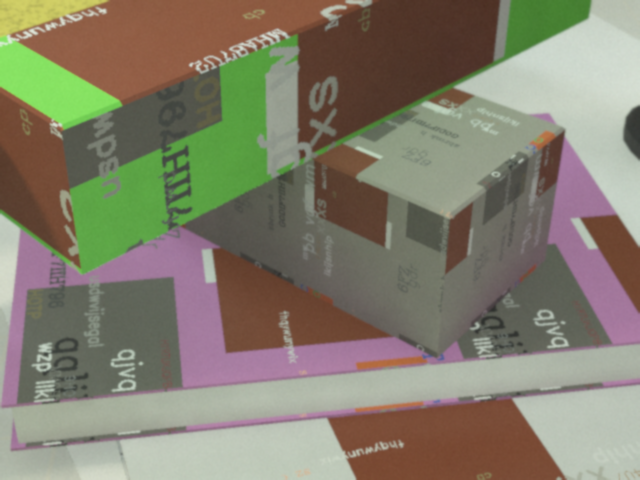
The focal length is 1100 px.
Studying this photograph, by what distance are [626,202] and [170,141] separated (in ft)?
0.691

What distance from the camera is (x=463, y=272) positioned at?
0.276 metres

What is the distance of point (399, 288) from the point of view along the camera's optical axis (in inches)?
11.03

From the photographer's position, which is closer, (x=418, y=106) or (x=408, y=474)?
(x=408, y=474)

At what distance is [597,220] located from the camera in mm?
337

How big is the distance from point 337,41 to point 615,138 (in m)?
0.201

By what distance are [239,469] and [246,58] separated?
0.335ft

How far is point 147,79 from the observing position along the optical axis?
23.2cm

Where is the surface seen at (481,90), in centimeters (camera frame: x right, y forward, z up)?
(6.8, 46.3, 6.3)

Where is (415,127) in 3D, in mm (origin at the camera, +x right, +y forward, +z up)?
(25, 291, 30)

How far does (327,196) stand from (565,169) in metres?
0.112

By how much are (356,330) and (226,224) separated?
5.1 centimetres

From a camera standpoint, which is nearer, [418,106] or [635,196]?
[418,106]

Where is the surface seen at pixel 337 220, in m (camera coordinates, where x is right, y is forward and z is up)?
(0.005, 0.284, 0.005)

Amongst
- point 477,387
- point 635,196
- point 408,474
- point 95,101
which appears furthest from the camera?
point 635,196

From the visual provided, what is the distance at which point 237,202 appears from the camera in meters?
0.307

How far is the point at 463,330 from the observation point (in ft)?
0.952

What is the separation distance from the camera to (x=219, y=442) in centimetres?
28.1

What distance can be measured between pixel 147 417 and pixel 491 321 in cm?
9.5

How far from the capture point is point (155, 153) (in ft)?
0.777

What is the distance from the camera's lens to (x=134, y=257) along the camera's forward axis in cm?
31.9

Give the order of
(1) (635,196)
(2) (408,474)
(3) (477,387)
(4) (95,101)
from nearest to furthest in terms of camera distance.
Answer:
(4) (95,101)
(2) (408,474)
(3) (477,387)
(1) (635,196)

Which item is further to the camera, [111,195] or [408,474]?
[408,474]
